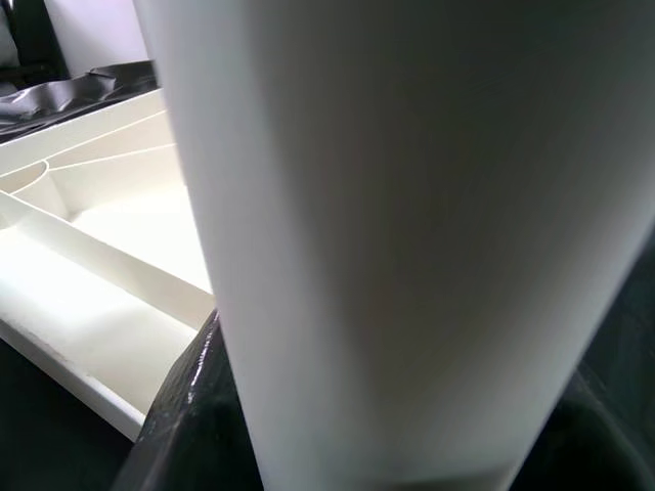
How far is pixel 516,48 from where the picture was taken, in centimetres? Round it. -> 4
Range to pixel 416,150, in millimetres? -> 46
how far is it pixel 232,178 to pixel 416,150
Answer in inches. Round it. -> 1
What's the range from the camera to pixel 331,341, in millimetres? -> 57
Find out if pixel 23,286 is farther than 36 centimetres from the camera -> No
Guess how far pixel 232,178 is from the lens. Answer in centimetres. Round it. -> 5
